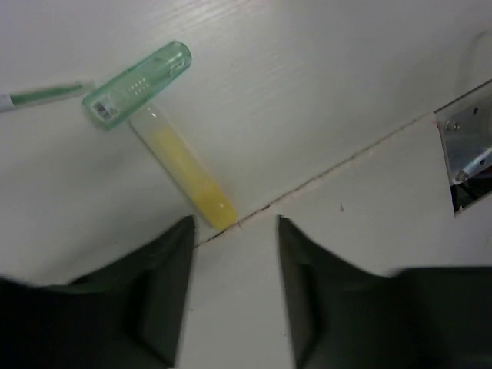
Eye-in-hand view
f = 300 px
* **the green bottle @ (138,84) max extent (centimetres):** 8.4
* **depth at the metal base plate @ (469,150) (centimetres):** 31.6
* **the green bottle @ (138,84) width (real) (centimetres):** 2.5
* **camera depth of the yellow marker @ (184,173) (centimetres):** 24.7
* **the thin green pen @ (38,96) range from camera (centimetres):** 20.8
